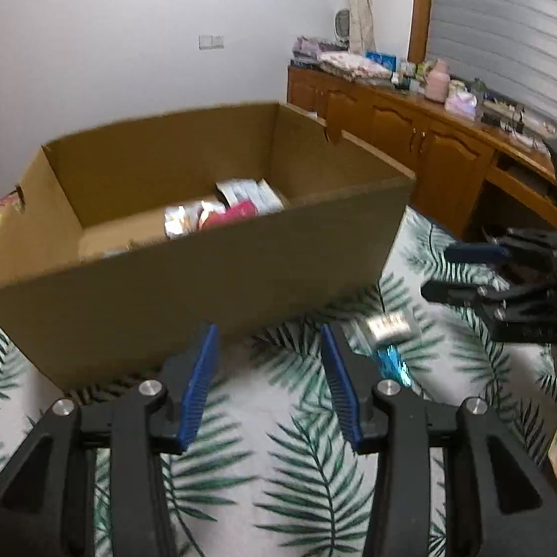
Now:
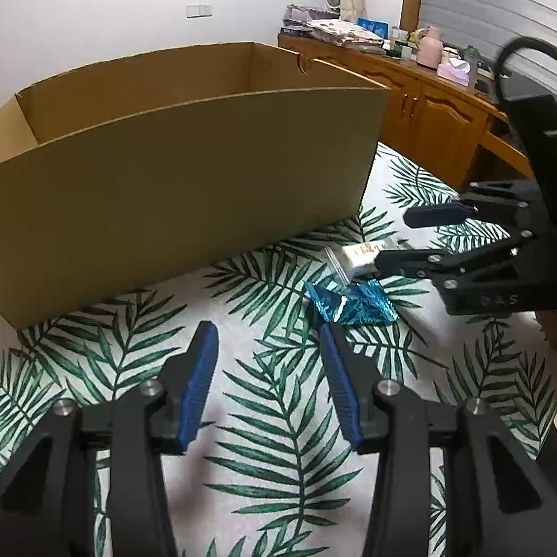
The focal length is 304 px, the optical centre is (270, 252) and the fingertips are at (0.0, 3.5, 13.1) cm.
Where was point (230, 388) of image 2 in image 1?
[273, 448]
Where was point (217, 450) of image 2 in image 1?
[264, 498]
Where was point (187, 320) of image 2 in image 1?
[230, 388]
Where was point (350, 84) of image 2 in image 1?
[380, 175]
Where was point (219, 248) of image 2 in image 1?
[254, 318]
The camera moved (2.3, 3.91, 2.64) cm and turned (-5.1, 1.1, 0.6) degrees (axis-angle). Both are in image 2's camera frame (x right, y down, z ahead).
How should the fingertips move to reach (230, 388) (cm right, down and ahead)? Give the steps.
Same point in image 1: (273, 448)
Lens distortion: too large to triangulate
Estimated depth ≈ 16.2 cm
Right of the camera ≈ -2.3 cm
Down from the camera ≈ 7.9 cm
Offset = (right, down, depth) − fingertips = (-2.3, 7.9, 16.2) − (0.0, 3.5, 13.1) = (-2.3, 4.4, 3.1) cm
Between the fingers? no
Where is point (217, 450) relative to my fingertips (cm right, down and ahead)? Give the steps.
Same point in image 1: (264, 498)
Lens distortion: too large to triangulate
Estimated depth ≈ 13.6 cm
Right of the camera ≈ -2.9 cm
Down from the camera ≈ 10.6 cm
Offset = (right, down, depth) − fingertips = (-2.9, 10.6, 13.6) − (0.0, 3.5, 13.1) = (-2.9, 7.1, 0.5) cm
Between the fingers? no
